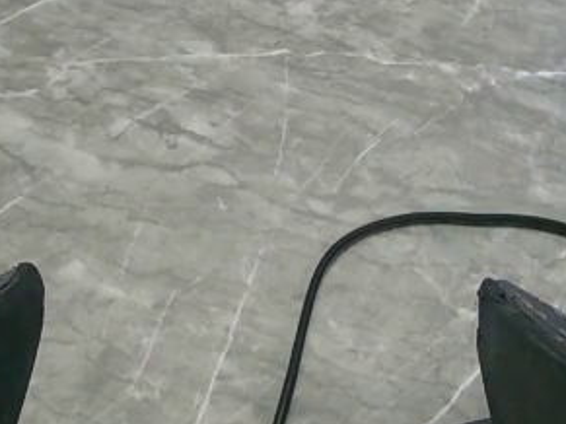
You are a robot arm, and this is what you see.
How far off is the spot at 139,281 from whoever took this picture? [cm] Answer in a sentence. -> The range from the camera to the spot at 139,281 is 25.4 cm.
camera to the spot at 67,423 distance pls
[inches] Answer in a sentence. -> The spot at 67,423 appears at a camera distance of 8.8 in.
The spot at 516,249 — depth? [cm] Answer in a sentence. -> The spot at 516,249 is at a depth of 28.7 cm.
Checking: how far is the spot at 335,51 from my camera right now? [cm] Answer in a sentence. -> The spot at 335,51 sits 33.4 cm from the camera.
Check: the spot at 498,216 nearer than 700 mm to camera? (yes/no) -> Yes
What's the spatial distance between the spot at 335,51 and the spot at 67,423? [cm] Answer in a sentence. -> Taking depth into account, the spot at 335,51 and the spot at 67,423 are 19.2 cm apart.
